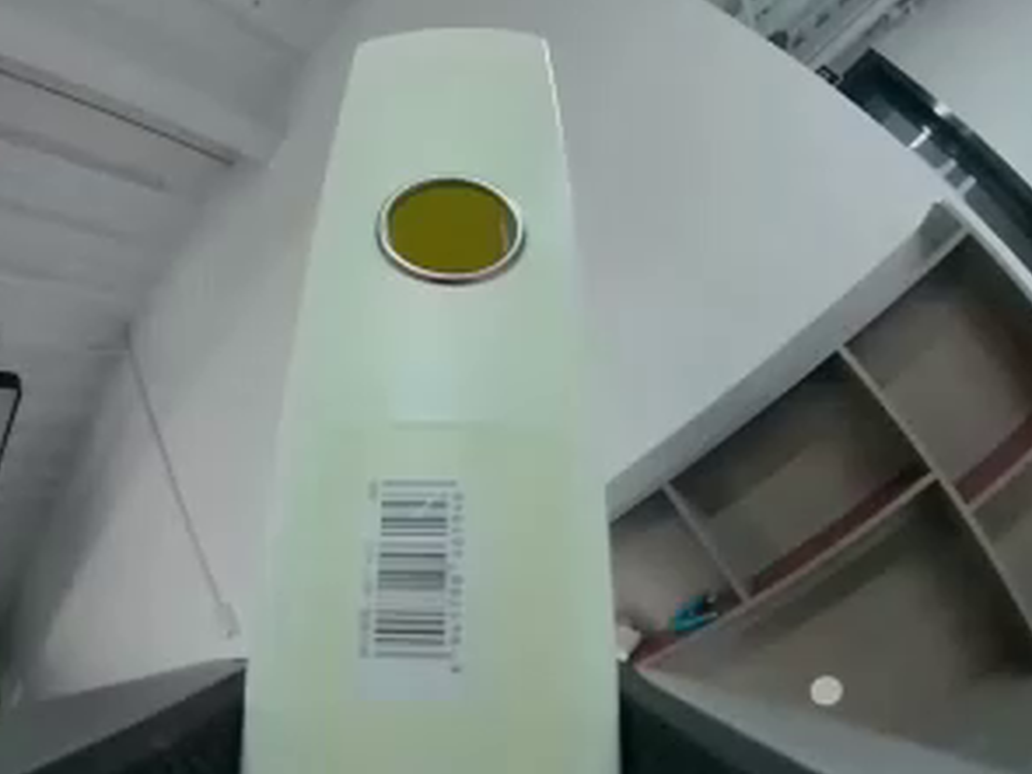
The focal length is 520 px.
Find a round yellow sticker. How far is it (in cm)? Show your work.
Position in the image: (456, 229)
Opposite edges: (379, 232), (522, 232)
Apparent size = 522 - 379 = 143 px
Physical size ≈ 2.8 cm
Distance = focal length * physical size / apparent size = 520 * 2.8 / 143 = 10.2 cm
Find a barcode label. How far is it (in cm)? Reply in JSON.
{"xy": [418, 565], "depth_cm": 8.1}
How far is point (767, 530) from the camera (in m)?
0.789
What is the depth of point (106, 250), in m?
1.785
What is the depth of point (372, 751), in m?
0.071
